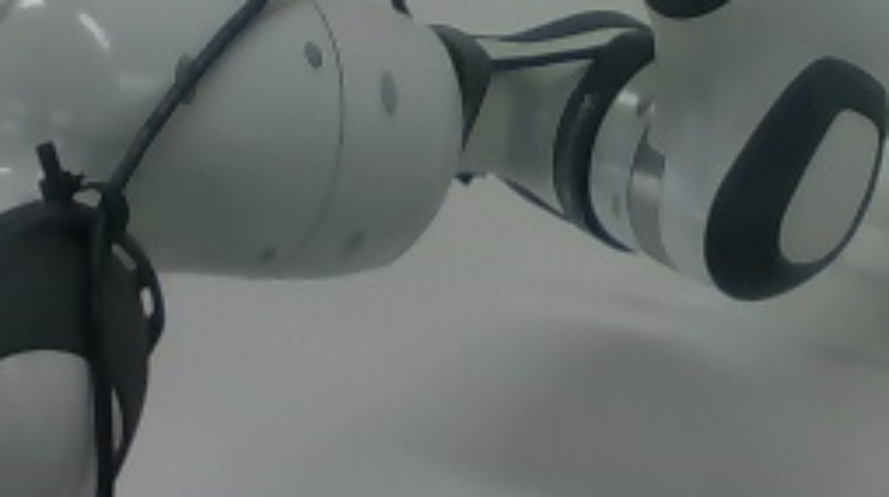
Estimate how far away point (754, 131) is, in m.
0.886
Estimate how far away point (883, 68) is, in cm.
92.6
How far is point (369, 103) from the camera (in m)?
0.728
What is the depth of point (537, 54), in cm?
95.9
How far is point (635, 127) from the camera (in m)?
0.922
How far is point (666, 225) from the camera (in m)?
0.907
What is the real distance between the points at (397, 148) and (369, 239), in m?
0.036
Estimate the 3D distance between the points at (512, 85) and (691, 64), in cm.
9.3
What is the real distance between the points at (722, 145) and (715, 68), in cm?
3.3
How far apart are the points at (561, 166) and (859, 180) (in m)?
0.135
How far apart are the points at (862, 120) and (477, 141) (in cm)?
16.7
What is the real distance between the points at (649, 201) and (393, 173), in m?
0.201
